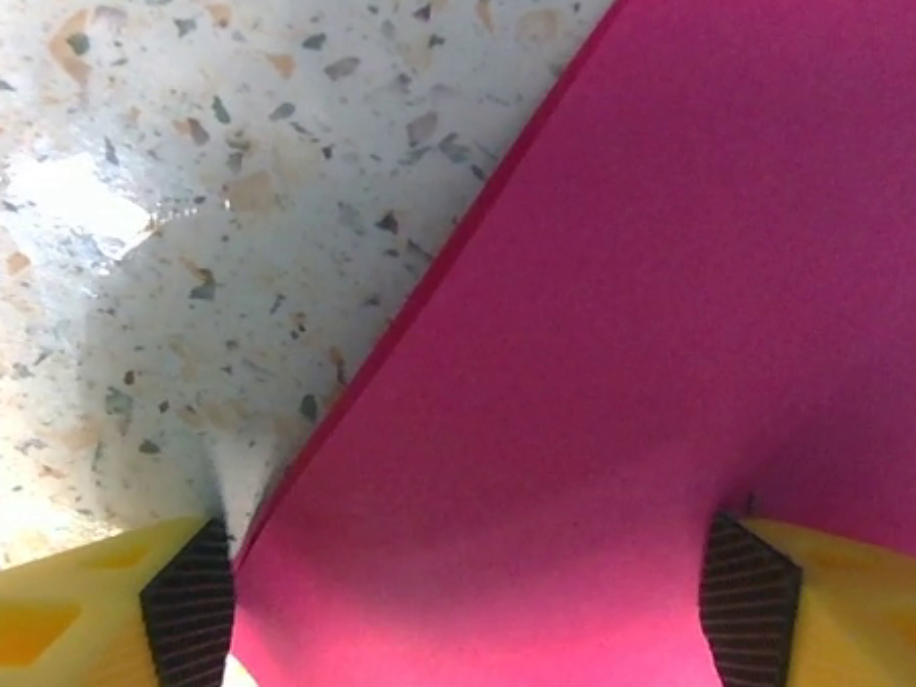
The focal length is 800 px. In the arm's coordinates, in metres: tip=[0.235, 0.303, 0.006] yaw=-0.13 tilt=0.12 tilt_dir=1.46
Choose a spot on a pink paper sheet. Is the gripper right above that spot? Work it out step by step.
Pink paper sheet: at (784, 253)
Spot straight below the gripper: (471, 555)
Error right in the image ≈ 0.030 m
Error up in the image ≈ 0.037 m
Image right, in the arm's axes = (cos(yaw), sin(yaw)) = (cos(-0.13), sin(-0.13)) = (0.992, -0.130)
Image up, in the arm's axes = (-sin(yaw), cos(yaw)) = (0.130, 0.992)
Move = error right × image right + error up × image up = 0.030 × (0.992, -0.130) + 0.037 × (0.130, 0.992) = (0.035, 0.033) m
Goal = tip + move = (0.235, 0.303) + (0.035, 0.033) = (0.270, 0.336) m
Length of the move = √(0.035² + 0.033²) = 0.048 m
Lined up (within 0.02 m)? 0.048 ≥ 0.02, so no
